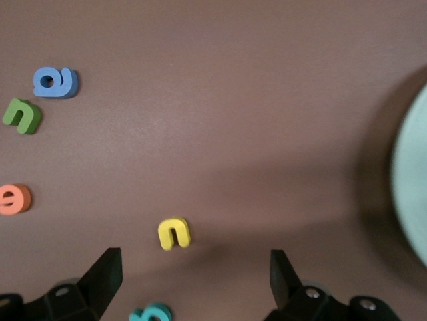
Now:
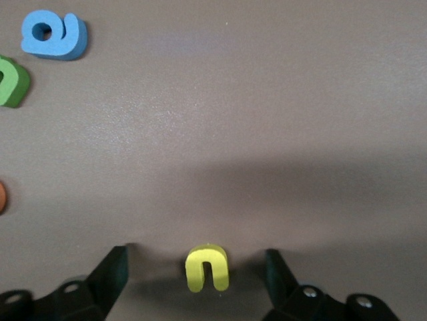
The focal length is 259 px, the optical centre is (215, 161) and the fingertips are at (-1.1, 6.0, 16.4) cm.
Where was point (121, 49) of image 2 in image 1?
[101, 88]
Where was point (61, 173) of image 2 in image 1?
[68, 177]
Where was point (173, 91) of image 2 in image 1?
[140, 114]
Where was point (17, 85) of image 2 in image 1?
[33, 119]
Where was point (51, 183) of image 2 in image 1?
[61, 184]
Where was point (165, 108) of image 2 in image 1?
[136, 125]
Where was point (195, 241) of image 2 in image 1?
[165, 216]
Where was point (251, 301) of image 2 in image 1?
[207, 253]
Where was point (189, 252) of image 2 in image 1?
[160, 222]
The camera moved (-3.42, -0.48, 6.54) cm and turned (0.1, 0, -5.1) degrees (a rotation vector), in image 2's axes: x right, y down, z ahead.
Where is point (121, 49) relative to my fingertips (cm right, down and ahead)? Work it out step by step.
In image 1: (101, 88)
Lens distortion: small
Corrected for the turn = (101, 88) rotated by (-0.1, 0, 5.1) degrees = (108, 79)
Shift in y = 79 − 49 = 30 px
Pixels from centre = 79 − 161 = -82 px
Depth = (focal length × move down − pixels from centre × move ahead) ÷ shift = (259 × (-0.48) − (-82) × 6.54) ÷ 30 = (-124.32 − (-536.28)) ÷ 30 = 411.96 ÷ 30 = 13.7 cm
Right of the camera = (x − centre x) × depth ÷ focal length = (121 − 215) × 13.7 ÷ 259 = -5.0 cm
Down from the camera = (y − centre y) × depth ÷ focal length = (49 − 161) × 13.7 ÷ 259 = -5.9 cm
Offset = (right, down, depth) − fingertips = (-5.0, -5.9, 13.7) − (-1.1, 6.0, 16.4) = (-3.9, -11.9, -2.7) cm
If I closed now, would that point be between the fingertips? no
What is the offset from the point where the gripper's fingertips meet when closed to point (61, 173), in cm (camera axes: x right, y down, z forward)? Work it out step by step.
In image 1: (68, 177)
Lens distortion: small
Corrected for the turn = (68, 177) rotated by (-0.1, 0, 5.1) degrees = (67, 164)
Shift in y = 164 − 173 = -9 px, too small to triangulate
Estimated depth ≈ 15.3 cm
Right of the camera = (x − centre x) × depth ÷ focal length = (61 − 215) × 15.3 ÷ 259 = -9.1 cm
Down from the camera = (y − centre y) × depth ÷ focal length = (173 − 161) × 15.3 ÷ 259 = 0.7 cm
Offset = (right, down, depth) − fingertips = (-9.1, 0.7, 15.3) − (-1.1, 6.0, 16.4) = (-8.0, -5.3, -1.1) cm
If I closed now, would that point be between the fingertips? no
